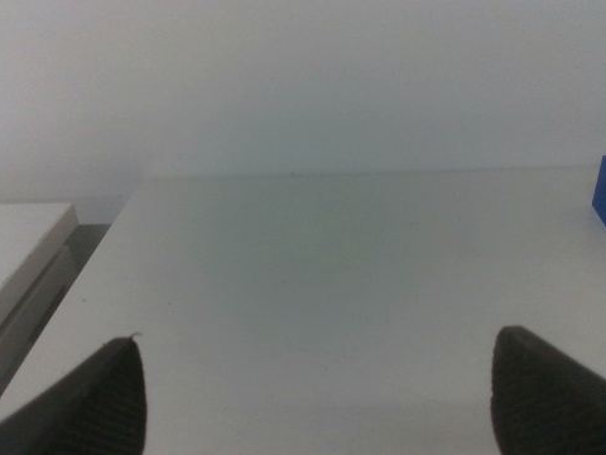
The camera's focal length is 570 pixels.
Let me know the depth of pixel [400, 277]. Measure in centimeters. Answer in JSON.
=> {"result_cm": 45.2}
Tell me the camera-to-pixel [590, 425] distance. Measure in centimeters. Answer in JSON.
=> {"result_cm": 8.1}
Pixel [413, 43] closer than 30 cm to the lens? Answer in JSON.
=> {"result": false}
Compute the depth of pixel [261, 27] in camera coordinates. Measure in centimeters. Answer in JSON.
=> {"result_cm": 56.8}
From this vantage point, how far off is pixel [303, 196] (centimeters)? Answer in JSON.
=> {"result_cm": 59.1}
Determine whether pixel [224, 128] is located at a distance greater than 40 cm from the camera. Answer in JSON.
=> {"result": true}
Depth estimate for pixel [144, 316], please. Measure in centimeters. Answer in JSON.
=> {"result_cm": 42.6}
